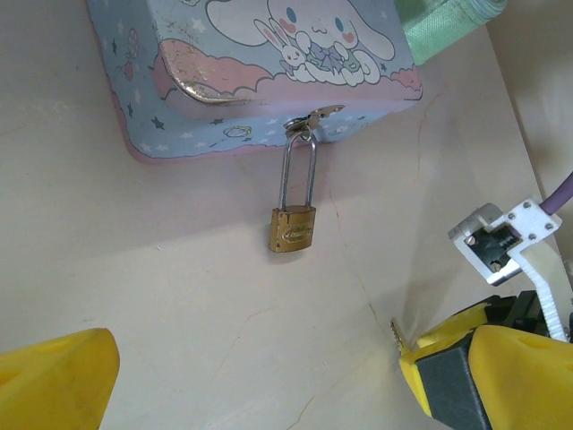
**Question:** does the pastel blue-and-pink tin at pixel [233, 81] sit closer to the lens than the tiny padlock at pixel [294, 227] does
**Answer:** yes

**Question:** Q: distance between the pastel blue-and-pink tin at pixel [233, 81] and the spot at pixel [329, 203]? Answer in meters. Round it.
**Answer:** 0.14

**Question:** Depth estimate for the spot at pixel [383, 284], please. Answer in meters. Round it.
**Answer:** 0.28

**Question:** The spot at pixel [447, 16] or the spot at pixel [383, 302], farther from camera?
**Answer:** spot at pixel [447, 16]

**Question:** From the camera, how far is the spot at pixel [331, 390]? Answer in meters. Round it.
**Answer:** 0.22

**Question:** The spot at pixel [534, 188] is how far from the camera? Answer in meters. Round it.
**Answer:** 0.52

